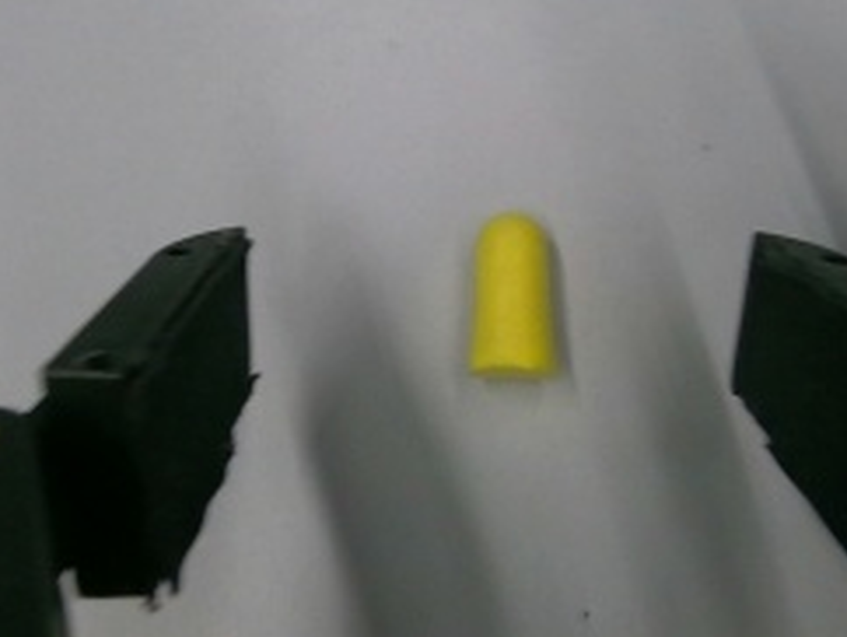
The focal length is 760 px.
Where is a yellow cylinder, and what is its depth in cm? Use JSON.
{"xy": [509, 292], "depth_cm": 10.9}
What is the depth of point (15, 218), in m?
0.130
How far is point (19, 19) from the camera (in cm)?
14.0
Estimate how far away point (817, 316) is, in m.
0.076
